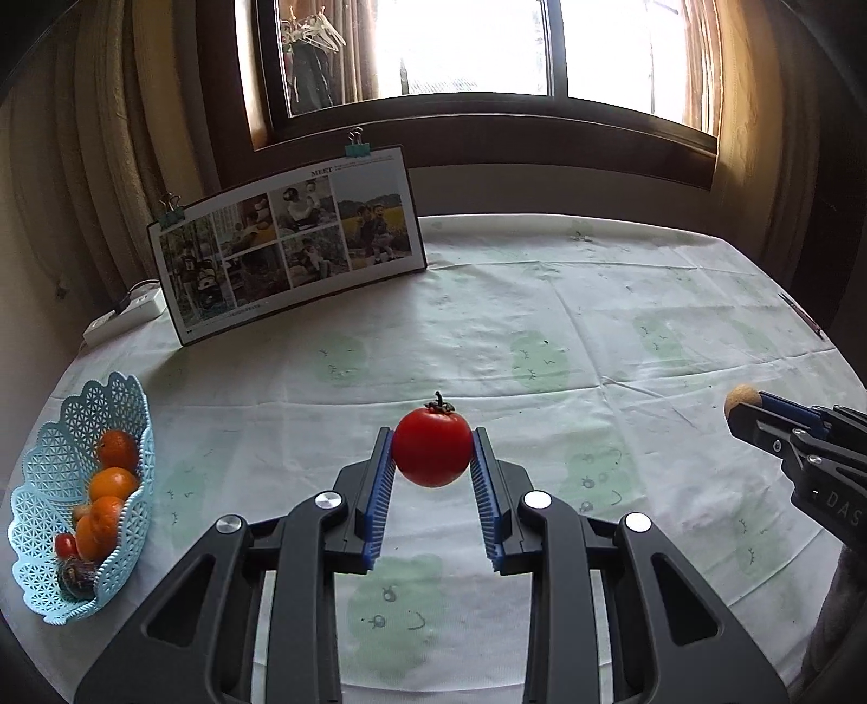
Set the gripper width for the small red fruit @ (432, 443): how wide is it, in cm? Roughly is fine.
About 3 centimeters
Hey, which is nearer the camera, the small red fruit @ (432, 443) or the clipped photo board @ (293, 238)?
The small red fruit
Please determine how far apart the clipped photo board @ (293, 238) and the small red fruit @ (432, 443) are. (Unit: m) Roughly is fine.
About 0.29 meters
